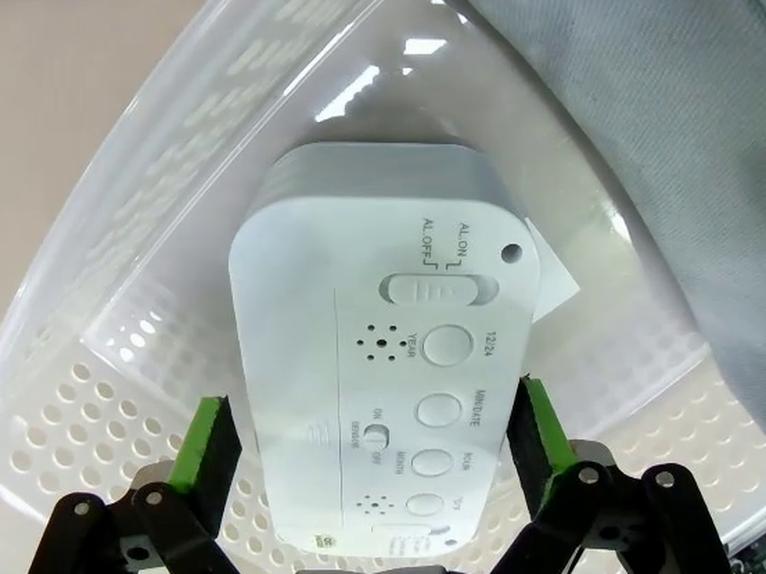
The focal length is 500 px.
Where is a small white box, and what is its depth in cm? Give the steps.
Location: (387, 370)
Endpoints: (240, 350), (524, 350)
Span in pixels = 524 - 240 = 284 px
Real span ≈ 6.6 cm
Depth = focal length · real span / span in pixels = 500 · 6.6 / 284 = 11.6 cm
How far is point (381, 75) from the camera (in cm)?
13.3
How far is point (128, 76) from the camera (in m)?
0.137
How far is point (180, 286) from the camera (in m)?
0.169
